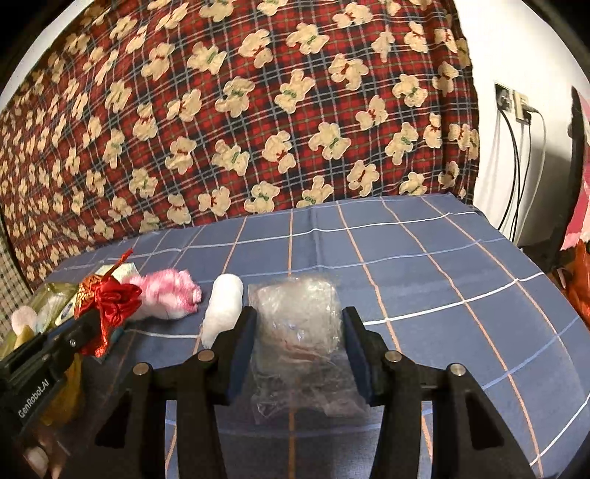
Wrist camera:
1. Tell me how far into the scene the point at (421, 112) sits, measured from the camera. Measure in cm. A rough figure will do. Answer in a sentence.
The point at (421, 112) has a depth from the camera of 33 centimeters.
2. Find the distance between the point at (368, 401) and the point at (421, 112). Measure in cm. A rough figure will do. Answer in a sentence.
The segment joining the point at (368, 401) and the point at (421, 112) has a length of 47 centimeters.
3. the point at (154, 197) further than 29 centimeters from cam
yep
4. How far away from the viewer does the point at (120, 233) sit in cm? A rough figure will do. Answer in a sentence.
Seen from the camera, the point at (120, 233) lies at a depth of 44 centimeters.
